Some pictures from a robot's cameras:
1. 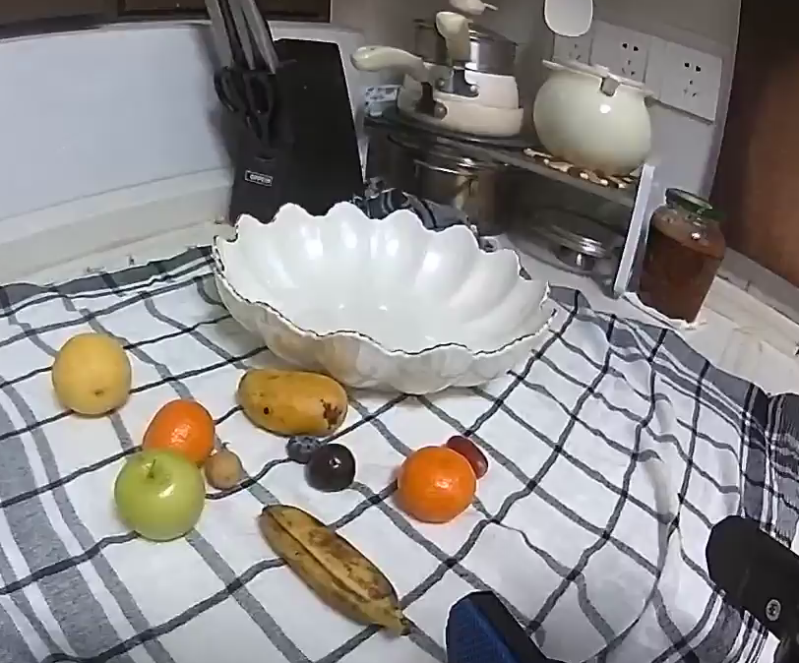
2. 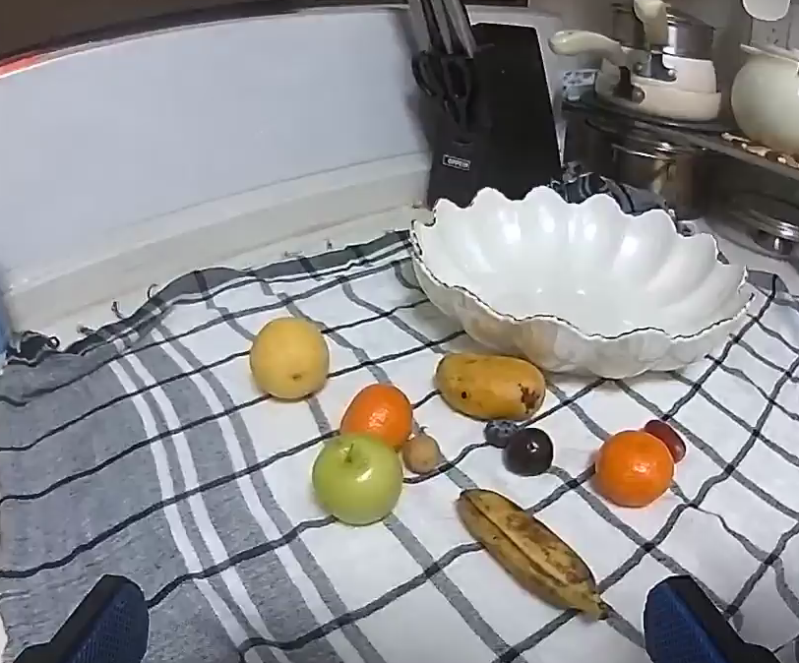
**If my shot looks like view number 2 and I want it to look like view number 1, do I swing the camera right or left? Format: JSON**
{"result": "right"}

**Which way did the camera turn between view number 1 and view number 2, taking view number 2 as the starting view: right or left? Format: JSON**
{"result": "right"}

